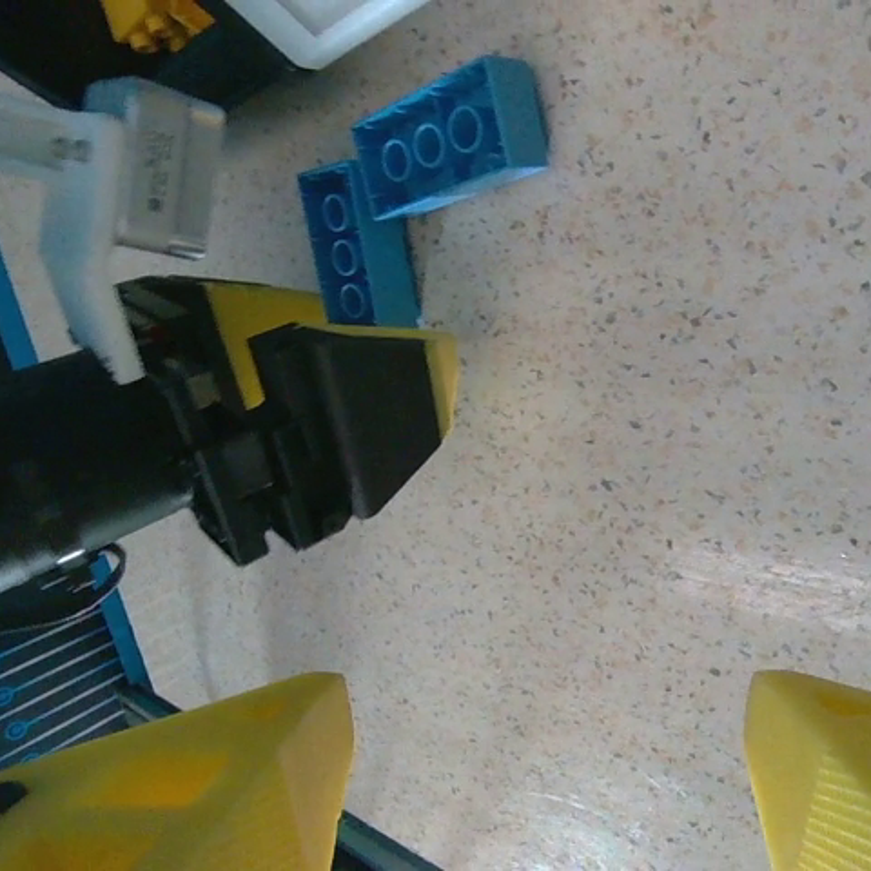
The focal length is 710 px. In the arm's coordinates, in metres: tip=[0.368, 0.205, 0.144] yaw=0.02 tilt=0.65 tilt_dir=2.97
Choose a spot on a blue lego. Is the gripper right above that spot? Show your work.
Blue lego: pixel (467, 135)
Where the gripper would land: (839, 433)
Error right in the picture ≈ -0.112 m
Error up in the picture ≈ 0.079 m
Picture right, in the arm's axes = (cos(yaw), sin(yaw)) = (cos(0.02), sin(0.02)) = (1.000, 0.020)
Picture up, in the arm's axes = (-sin(yaw), cos(yaw)) = (-0.020, 1.000)
Move = error right × picture right + error up × picture up = -0.112 × (1.000, 0.020) + 0.079 × (-0.020, 1.000) = (-0.114, 0.077) m
Goal = tip + move = (0.368, 0.205) + (-0.114, 0.077) = (0.254, 0.282) m
Length of the move = √((-0.114)² + 0.077²) = 0.138 m
Lined up (within 0.02 m)? 0.138 ≥ 0.02, so no
